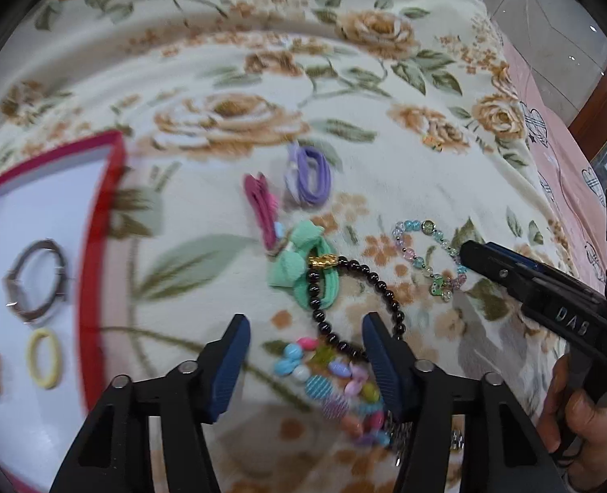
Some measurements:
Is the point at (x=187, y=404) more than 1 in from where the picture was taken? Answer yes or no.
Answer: yes
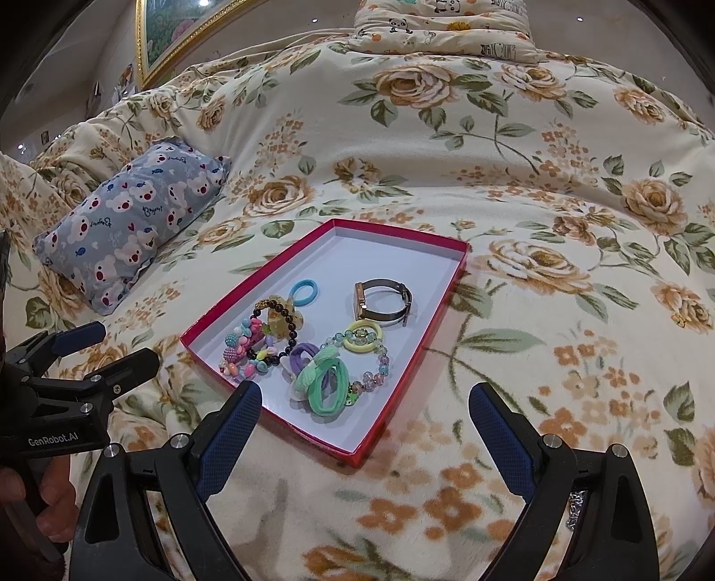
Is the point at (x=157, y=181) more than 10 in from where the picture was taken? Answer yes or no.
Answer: yes
